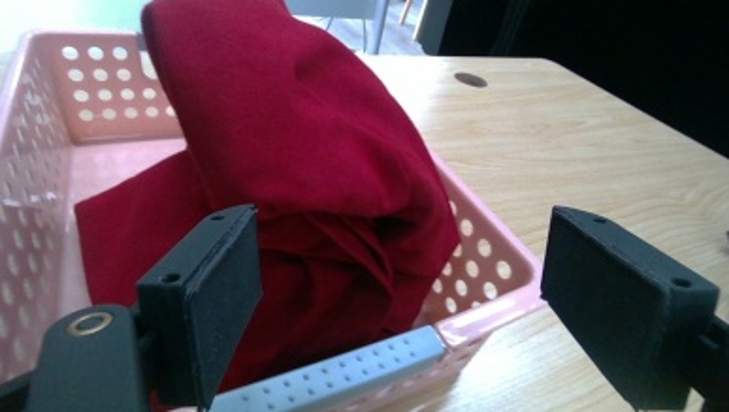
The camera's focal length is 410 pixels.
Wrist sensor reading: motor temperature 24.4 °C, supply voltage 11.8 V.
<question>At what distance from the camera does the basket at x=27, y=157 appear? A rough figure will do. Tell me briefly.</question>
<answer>Close to 0.21 metres.</answer>
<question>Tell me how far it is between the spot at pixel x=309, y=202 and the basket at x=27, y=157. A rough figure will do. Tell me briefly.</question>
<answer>Close to 0.19 metres.</answer>
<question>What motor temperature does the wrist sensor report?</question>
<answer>24.4 °C</answer>
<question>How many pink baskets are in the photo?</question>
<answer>There is one pink basket.</answer>
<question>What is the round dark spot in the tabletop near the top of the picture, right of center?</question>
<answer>A hole in the table</answer>
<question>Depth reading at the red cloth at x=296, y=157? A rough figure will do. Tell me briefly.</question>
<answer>Maybe 0.11 metres.</answer>
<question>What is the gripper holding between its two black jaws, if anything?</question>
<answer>Nothing; the jaws are open</answer>
